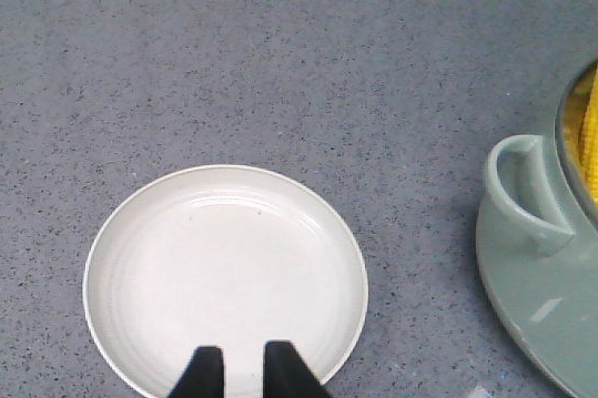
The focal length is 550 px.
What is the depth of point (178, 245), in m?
0.415
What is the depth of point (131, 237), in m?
0.409
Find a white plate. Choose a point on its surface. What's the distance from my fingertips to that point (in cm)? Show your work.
Where the fingertips would meet: at (243, 381), depth ≈ 12.0 cm
White plate: at (225, 255), depth ≈ 41.4 cm
Forward = object depth − fingertip depth = 41.4 − 12.0 = 29.4 cm
Right of the fingertips ≈ -1.3 cm
Down from the fingertips ≈ -2.1 cm
Straight-line distance = √(forward² + right² + down²) = √(29.4² + (-1.3)² + (-2.1)²) = 29.5 cm
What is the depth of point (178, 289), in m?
0.397
